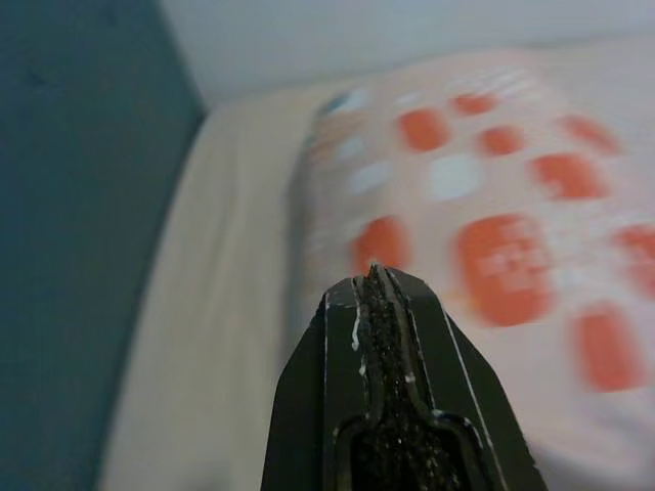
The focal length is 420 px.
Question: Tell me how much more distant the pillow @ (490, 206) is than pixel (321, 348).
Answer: The front-to-back separation from pixel (321, 348) back to the pillow @ (490, 206) is 26.4cm.

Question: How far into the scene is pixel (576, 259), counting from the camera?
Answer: From the look of it, pixel (576, 259) is 29.8cm from the camera.

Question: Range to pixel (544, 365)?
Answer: Relative to the camera, pixel (544, 365) sits at a depth of 26.4cm.

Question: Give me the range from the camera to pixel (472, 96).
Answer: The distance from the camera to pixel (472, 96) is 45.4cm.

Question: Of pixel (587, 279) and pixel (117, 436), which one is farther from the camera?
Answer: Of pixel (117, 436) and pixel (587, 279), the more remote from the camera is pixel (117, 436).

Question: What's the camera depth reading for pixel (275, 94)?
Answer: The depth of pixel (275, 94) is 91.2cm.

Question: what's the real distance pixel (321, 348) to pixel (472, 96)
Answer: As the crow flies, pixel (321, 348) to pixel (472, 96) is 44.9cm.

